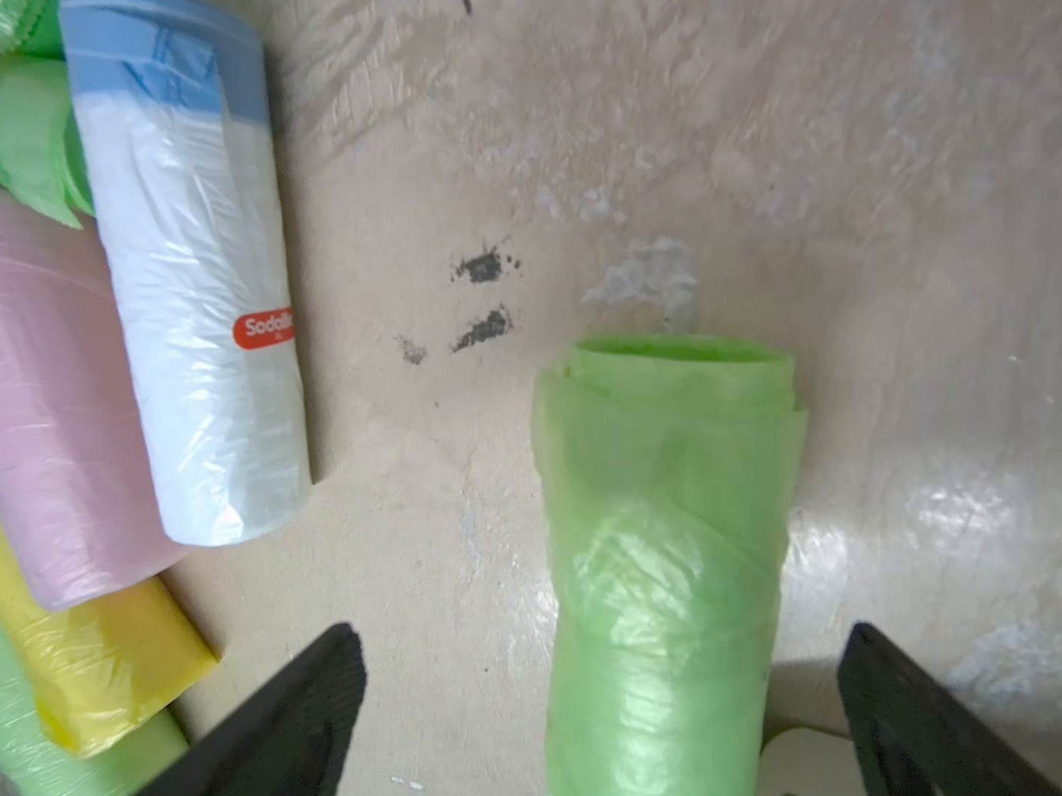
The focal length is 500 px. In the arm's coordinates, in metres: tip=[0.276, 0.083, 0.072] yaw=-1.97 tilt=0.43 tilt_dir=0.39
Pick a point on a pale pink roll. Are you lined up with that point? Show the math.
Pale pink roll: pixel (8, 277)
Spot straight below the gripper: (622, 623)
Error right in the picture ≈ -0.218 m
Error up in the picture ≈ 0.069 m
Picture right, in the arm's axes = (cos(yaw), sin(yaw)) = (cos(-1.97), sin(-1.97)) = (-0.389, -0.921)
Picture up, in the arm's axes = (-sin(yaw), cos(yaw)) = (0.921, -0.389)
Move = error right × picture right + error up × picture up = -0.218 × (-0.389, -0.921) + 0.069 × (0.921, -0.389) = (0.148, 0.174) m
Goal = tip + move = (0.276, 0.083) + (0.148, 0.174) = (0.424, 0.257) m
Length of the move = √(0.148² + 0.174²) = 0.228 m
Lined up (within 0.02 m)? 0.228 ≥ 0.02, so no
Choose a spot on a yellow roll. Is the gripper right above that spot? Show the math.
Yellow roll: pixel (112, 656)
Spot straight below the gripper: (622, 623)
Error right in the picture ≈ -0.224 m
Error up in the picture ≈ -0.075 m
Picture right, in the arm's axes = (cos(yaw), sin(yaw)) = (cos(-1.97), sin(-1.97)) = (-0.389, -0.921)
Picture up, in the arm's axes = (-sin(yaw), cos(yaw)) = (0.921, -0.389)
Move = error right × picture right + error up × picture up = -0.224 × (-0.389, -0.921) + (-0.075) × (0.921, -0.389) = (0.018, 0.235) m
Goal = tip + move = (0.276, 0.083) + (0.018, 0.235) = (0.294, 0.318) m
Length of the move = √(0.018² + 0.235²) = 0.236 m
Lined up (within 0.02 m)? 0.236 ≥ 0.02, so no
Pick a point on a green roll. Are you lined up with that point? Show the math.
Green roll: pixel (72, 789)
Spot straight below the gripper: (622, 623)
Error right in the picture ≈ -0.250 m
Error up in the picture ≈ -0.136 m
Picture right, in the arm's axes = (cos(yaw), sin(yaw)) = (cos(-1.97), sin(-1.97)) = (-0.389, -0.921)
Picture up, in the arm's axes = (-sin(yaw), cos(yaw)) = (0.921, -0.389)
Move = error right × picture right + error up × picture up = -0.250 × (-0.389, -0.921) + (-0.136) × (0.921, -0.389) = (-0.028, 0.283) m
Goal = tip + move = (0.276, 0.083) + (-0.028, 0.283) = (0.248, 0.366) m
Length of the move = √((-0.028)² + 0.283²) = 0.284 m
Lined up (within 0.02 m)? 0.284 ≥ 0.02, so no
